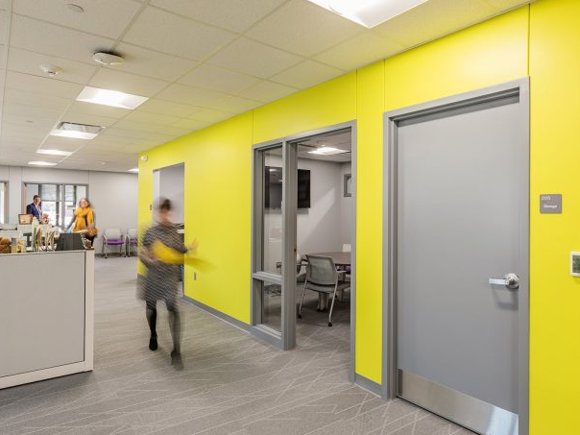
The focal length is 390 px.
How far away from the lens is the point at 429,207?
2.75 m

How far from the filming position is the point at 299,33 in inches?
102

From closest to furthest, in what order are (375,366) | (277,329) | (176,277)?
(375,366) < (176,277) < (277,329)

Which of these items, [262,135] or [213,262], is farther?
[213,262]

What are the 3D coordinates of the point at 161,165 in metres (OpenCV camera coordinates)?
(-2.25, -0.91, 6.91)

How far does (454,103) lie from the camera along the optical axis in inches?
99.2

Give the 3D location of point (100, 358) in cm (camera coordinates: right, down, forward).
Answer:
(-180, 134, 368)

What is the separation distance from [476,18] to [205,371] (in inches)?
130

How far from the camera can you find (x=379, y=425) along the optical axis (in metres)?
2.50

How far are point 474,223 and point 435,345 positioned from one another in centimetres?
90

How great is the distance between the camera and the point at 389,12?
234cm

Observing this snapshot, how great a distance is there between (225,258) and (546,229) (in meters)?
3.71

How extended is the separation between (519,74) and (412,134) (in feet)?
2.58

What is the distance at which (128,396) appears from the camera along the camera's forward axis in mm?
2916

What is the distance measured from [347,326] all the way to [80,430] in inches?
121

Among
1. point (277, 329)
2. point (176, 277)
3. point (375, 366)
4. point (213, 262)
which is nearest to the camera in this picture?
point (375, 366)

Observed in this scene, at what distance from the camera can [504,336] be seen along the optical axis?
7.60 ft

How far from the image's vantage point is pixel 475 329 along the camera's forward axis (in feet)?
8.10

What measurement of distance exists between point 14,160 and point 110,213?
3183mm

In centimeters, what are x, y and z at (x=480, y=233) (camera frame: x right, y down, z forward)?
(121, 10, 246)

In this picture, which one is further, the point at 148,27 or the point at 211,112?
the point at 211,112

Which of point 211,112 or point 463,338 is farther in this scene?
point 211,112

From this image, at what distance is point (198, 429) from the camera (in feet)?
8.06
